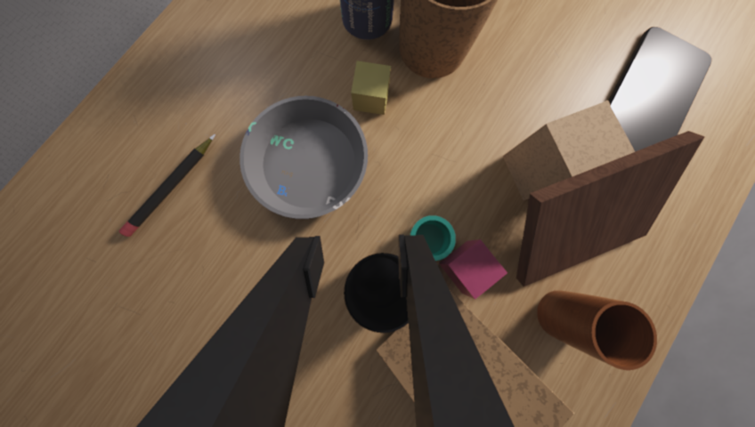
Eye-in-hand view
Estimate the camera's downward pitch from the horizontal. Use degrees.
82
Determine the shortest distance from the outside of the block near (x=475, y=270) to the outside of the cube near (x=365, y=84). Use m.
0.150
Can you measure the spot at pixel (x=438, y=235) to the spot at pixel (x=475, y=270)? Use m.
0.049
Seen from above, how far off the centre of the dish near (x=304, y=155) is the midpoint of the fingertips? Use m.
0.103
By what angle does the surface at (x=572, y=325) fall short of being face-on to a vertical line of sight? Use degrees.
89
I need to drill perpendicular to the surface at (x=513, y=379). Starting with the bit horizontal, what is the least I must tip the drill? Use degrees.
64
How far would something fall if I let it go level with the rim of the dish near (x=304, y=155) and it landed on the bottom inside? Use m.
0.021
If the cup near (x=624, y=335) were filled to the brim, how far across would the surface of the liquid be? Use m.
0.041
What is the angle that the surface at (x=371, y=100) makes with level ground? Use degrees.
88
